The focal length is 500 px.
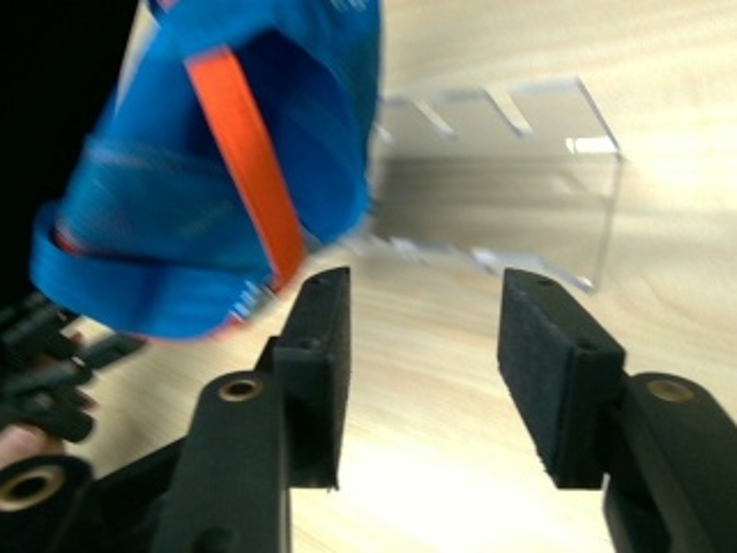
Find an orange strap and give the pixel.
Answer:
(252, 162)

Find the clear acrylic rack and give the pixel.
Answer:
(540, 173)

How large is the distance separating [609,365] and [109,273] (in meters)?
0.17

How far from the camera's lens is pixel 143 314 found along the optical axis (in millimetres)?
192

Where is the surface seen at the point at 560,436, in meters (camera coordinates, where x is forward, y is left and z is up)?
(0.074, -0.029, -0.024)

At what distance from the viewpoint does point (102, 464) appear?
45.9 cm

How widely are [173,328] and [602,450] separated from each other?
167 millimetres

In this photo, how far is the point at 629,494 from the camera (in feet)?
0.22

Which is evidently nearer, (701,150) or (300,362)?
(300,362)

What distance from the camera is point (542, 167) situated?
0.24 metres

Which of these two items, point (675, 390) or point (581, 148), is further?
point (581, 148)

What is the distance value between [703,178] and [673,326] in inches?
2.42

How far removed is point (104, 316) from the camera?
0.617ft

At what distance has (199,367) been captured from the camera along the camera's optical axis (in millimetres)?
393

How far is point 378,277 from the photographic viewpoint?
0.973 feet

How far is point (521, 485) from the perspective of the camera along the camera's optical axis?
225mm

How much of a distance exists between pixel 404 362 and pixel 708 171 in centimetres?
16.8

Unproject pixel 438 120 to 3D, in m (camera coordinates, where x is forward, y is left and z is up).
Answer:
(0.270, -0.038, 0.084)

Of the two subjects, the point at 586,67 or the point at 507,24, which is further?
the point at 507,24
